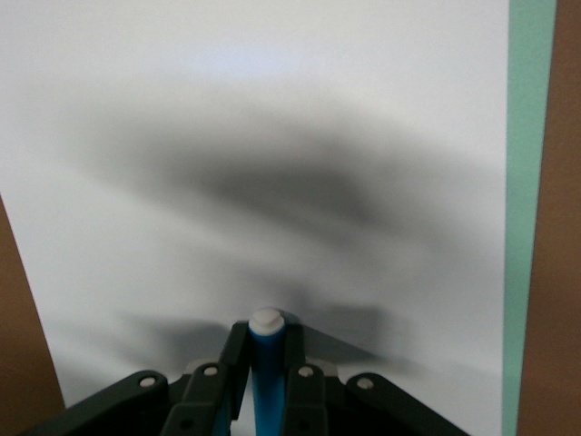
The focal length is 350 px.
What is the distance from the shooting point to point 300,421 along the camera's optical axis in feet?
0.290

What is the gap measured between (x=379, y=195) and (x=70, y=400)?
0.599ft

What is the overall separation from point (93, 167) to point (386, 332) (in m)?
0.145

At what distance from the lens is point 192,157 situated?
0.469 ft

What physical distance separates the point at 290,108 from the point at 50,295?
5.48 inches

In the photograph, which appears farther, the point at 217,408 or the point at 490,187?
the point at 490,187

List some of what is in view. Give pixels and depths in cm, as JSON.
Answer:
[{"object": "blue marker", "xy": [270, 381], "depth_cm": 14.9}]

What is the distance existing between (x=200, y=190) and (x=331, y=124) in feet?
0.196

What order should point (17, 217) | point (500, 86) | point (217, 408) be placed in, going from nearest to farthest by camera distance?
point (217, 408)
point (500, 86)
point (17, 217)

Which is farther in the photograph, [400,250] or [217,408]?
[400,250]

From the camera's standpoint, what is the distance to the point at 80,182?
0.148 m

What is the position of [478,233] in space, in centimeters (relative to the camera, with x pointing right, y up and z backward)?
(7.7, -0.6, -14.4)

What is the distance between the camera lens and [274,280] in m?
0.154

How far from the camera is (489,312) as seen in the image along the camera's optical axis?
5.99 inches

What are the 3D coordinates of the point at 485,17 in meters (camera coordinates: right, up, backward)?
(0.069, 0.073, -0.125)

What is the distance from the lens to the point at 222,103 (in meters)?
0.137

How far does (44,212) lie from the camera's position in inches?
6.00

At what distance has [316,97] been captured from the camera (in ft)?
0.443
